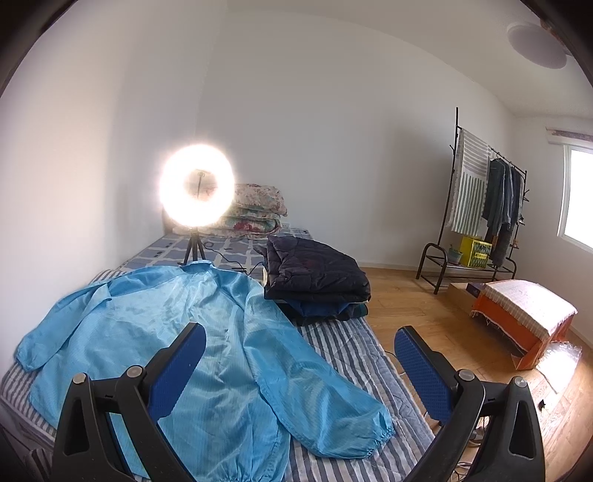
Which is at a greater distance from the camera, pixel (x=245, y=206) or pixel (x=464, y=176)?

The more distant is pixel (x=464, y=176).

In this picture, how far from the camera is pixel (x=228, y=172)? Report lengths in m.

Looks like 0.84 m.

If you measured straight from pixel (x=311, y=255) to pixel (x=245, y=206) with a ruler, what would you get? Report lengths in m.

0.87 m

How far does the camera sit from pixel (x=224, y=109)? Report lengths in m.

About 1.71 m.

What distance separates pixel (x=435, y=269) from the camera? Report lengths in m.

2.29 m from the camera.

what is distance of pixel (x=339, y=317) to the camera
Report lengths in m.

Roughly 0.66 m.

